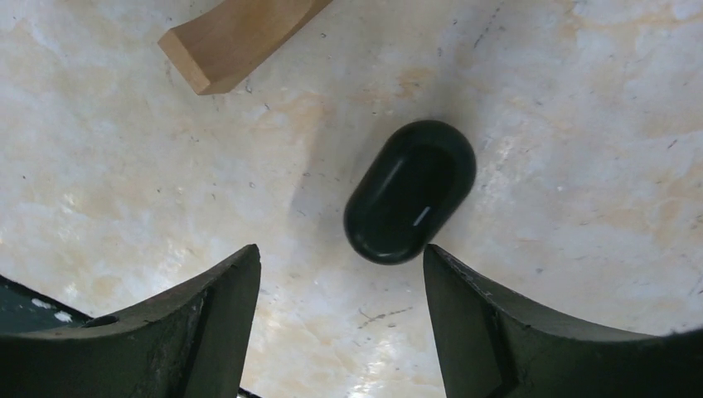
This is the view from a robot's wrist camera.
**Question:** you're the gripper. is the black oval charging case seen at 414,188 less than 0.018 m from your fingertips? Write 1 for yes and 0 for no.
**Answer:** 0

